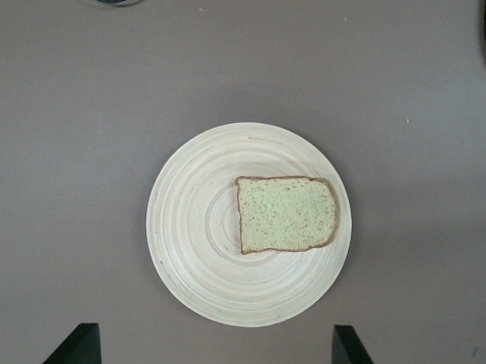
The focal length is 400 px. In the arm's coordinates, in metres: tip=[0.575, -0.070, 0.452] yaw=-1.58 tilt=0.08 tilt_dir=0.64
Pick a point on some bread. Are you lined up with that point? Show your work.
Bread: pixel (286, 213)
Spot straight below the gripper: (248, 232)
Offset right in the image ≈ 0.057 m
Offset up in the image ≈ 0.028 m
Image right, in the arm's axes = (cos(yaw), sin(yaw)) = (cos(-1.58), sin(-1.58)) = (-0.009, -1.000)
Image up, in the arm's axes = (-sin(yaw), cos(yaw)) = (1.000, -0.009)
Move = offset right × image right + offset up × image up = 0.057 × (-0.009, -1.000) + 0.028 × (1.000, -0.009) = (0.027, -0.057) m
Target = tip + move = (0.575, -0.070) + (0.027, -0.057) = (0.602, -0.127) m
Length of the move = √(0.027² + (-0.057)²) = 0.063 m
Lined up (within 0.02 m)? 0.063 ≥ 0.02, so no
